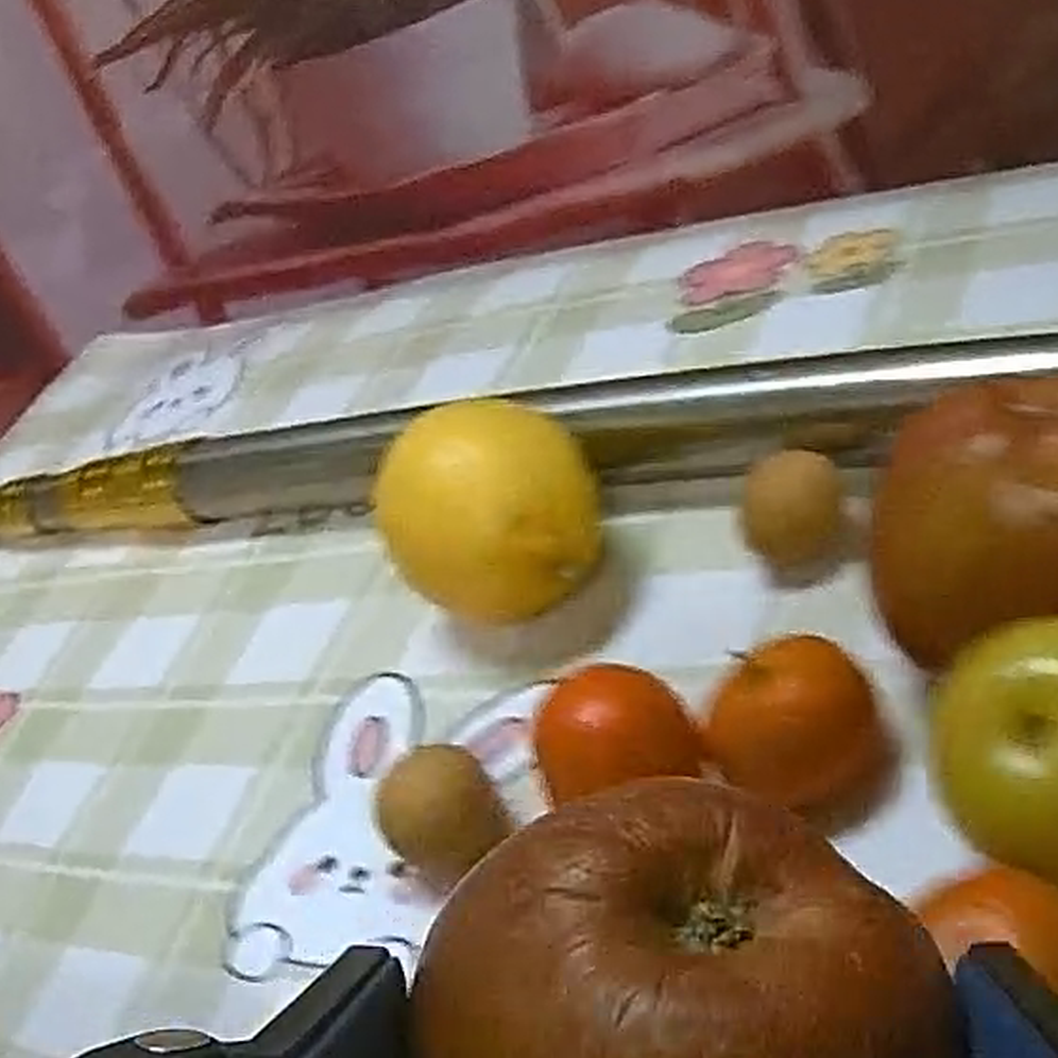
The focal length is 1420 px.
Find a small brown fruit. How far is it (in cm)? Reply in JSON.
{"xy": [444, 811], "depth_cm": 29.7}
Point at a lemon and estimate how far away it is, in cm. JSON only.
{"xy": [486, 488], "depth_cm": 33.3}
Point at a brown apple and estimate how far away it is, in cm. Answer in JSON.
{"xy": [686, 1051], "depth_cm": 11.5}
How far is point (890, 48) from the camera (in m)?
0.616
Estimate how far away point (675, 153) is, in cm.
67.6
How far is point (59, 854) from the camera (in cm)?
37.0
